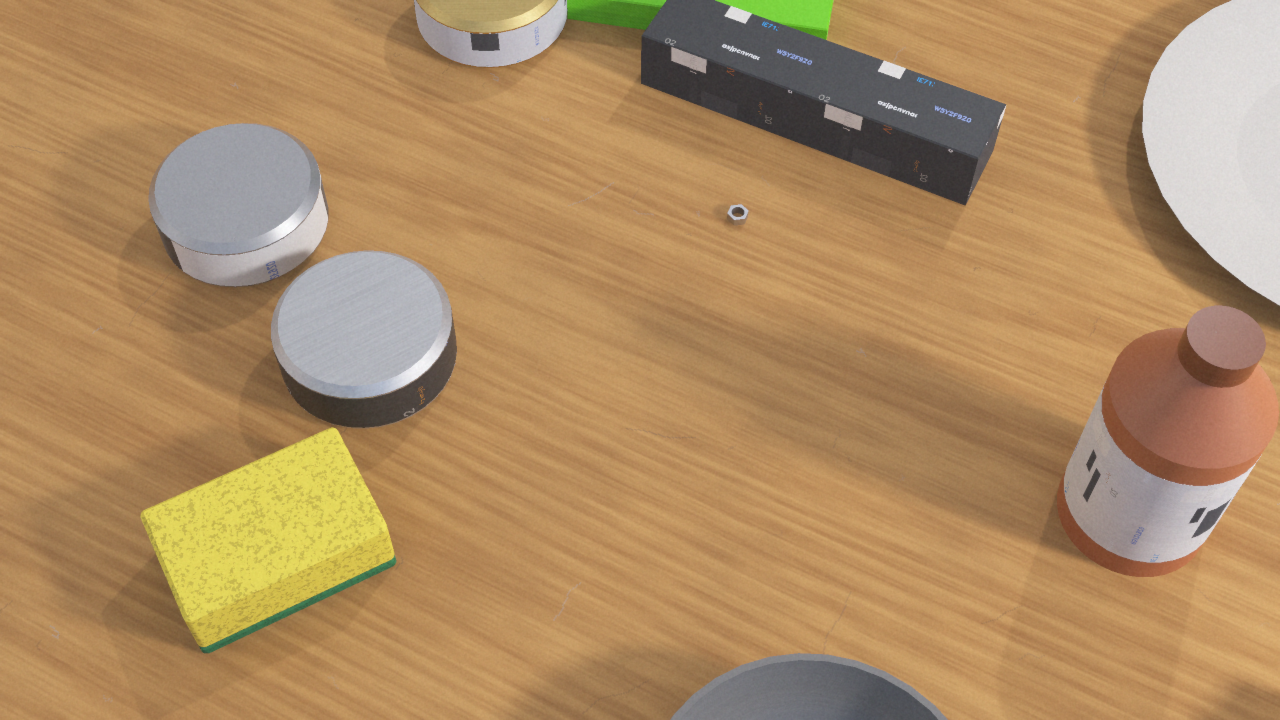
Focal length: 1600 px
Q1. Straight-line distance, the point at 311,280 to the sponge near 269,539? Answer in a sentence.
A1. That's roughly 139 mm.

Q2. How far is the sponge near 269,539 from where the picture was taken? Tell me briefly.
A2. Roughly 683 mm from the viewpoint.

Q3. I'm wondering how far the point at 1271,351 is from the can near 364,339. Tell me briefly.
A3. Roughly 440 mm.

Q4. Find the distance between the point at 728,483 and the bottle near 1169,443. Tell me briefly.
A4. Somewhere around 202 mm.

Q5. Distance of the can near 364,339 from the lens? Answer in a sentence.
A5. The depth is 742 mm.

Q6. Determine whether the point at 1153,402 is positioned farther from the camera than the point at 311,280.
A6. Nope.

Q7. Which is further off, the point at 451,360 or the bottle near 1169,443? Tell me briefly.
A7. Looks like the point at 451,360.

Q8. From where the camera sits, does the point at 1271,351 lie nearer than the point at 1112,423?
A8. Nope.

